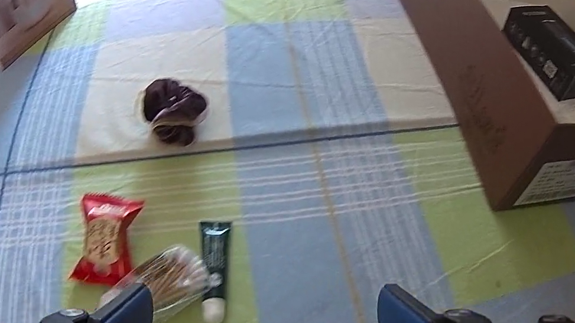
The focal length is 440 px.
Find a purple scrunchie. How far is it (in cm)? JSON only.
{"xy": [174, 110], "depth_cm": 34.5}
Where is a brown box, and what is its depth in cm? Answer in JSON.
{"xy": [470, 93], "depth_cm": 36.5}
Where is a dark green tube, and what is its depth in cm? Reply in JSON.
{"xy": [215, 269], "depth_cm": 30.1}
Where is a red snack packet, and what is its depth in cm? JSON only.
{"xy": [104, 245], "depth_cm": 29.5}
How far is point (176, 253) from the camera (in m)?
0.287
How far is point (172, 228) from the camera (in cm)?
33.1
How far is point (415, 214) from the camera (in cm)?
34.2
